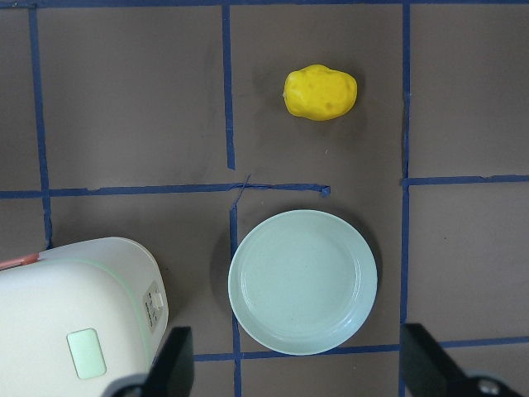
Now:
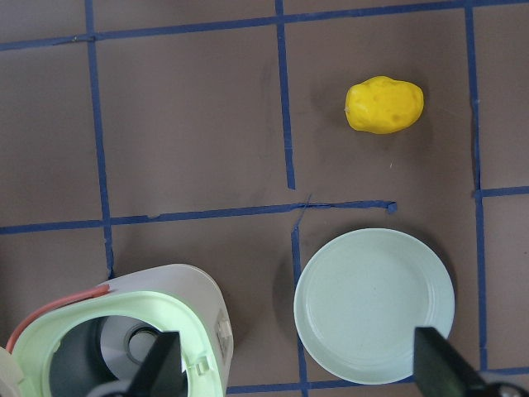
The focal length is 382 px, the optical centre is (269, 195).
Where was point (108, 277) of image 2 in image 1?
[46, 248]
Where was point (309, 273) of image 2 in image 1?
[245, 250]
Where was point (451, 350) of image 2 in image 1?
on the gripper
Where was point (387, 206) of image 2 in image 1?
[321, 189]
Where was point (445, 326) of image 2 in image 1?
[369, 303]
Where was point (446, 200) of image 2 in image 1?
[376, 186]
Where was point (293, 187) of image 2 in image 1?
[232, 167]
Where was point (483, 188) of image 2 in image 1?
[410, 176]
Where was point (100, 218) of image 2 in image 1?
[39, 189]
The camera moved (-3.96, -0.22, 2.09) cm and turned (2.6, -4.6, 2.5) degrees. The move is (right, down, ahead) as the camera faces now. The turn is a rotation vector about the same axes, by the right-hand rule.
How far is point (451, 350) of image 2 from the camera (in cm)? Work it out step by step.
Match in image 1: it moves with the camera, so can't triangulate
Depth by eye ≈ 12.6 cm
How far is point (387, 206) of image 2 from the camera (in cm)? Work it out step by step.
Match in image 1: (321, 189)
Lens distortion: small
Corrected for the turn = (321, 189) rotated by (-2.6, 4.6, -2.5) degrees = (353, 203)
Disparity in x = 353 − 387 = -34 px
Pixels from centre = 353 − 269 = 84 px
Depth = (focal length × move right − pixels from centre × move ahead) ÷ disparity = (382 × (-3.96) − 84 × 2.09) ÷ (-34) = (-1512.72 − 175.56) ÷ (-34) = -1688.28 ÷ (-34) = 49.7 cm
